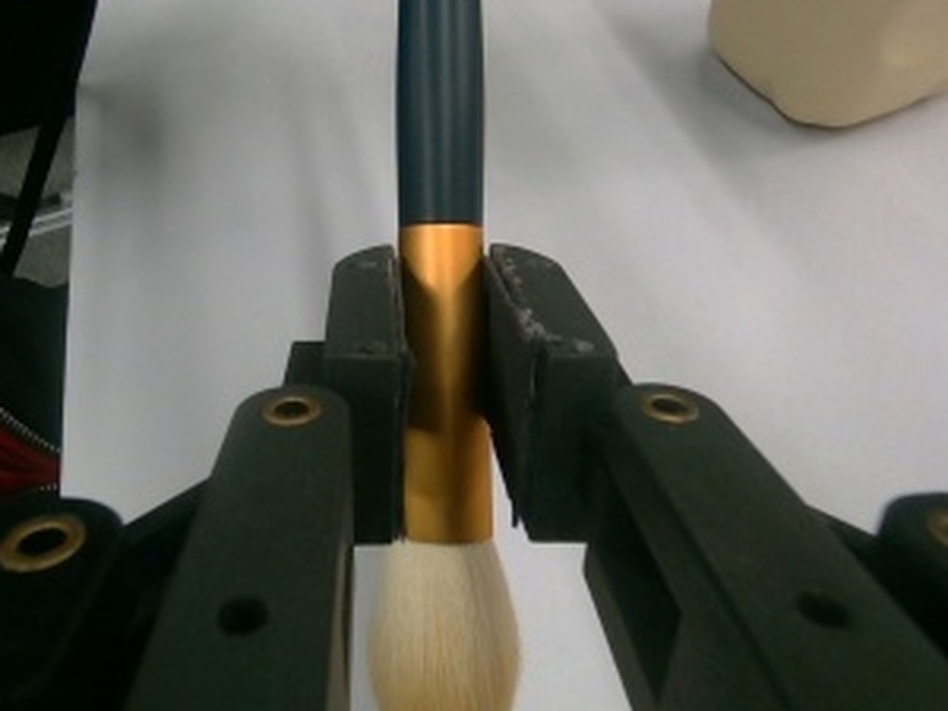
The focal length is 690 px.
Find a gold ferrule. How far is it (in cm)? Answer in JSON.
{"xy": [447, 453], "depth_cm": 9.1}
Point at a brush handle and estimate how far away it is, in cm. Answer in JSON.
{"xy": [440, 61], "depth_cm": 8.8}
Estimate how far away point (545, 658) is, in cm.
17.7
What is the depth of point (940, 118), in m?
0.26
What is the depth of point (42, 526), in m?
0.06
